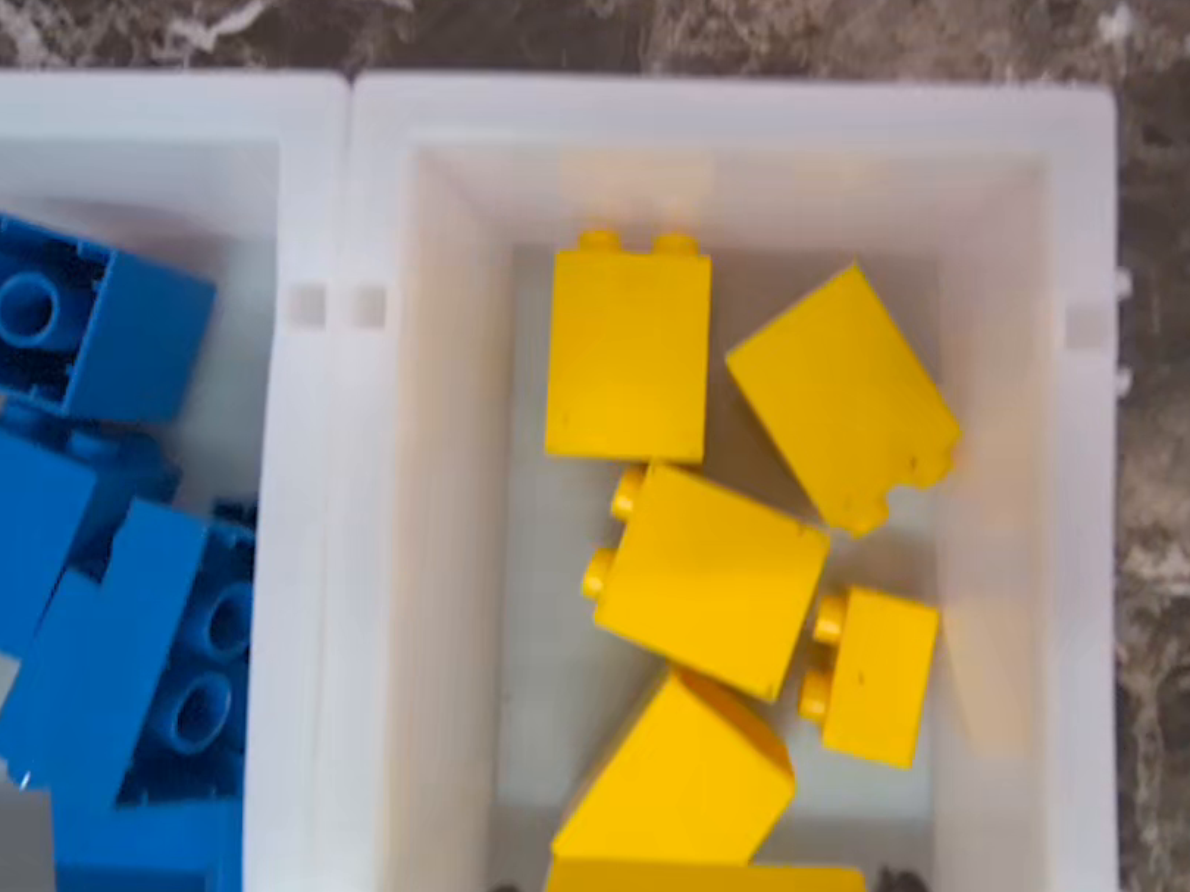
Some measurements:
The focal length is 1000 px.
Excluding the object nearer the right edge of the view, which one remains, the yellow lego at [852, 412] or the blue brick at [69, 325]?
The blue brick.
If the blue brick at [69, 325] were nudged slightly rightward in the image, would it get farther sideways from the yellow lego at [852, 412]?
No.
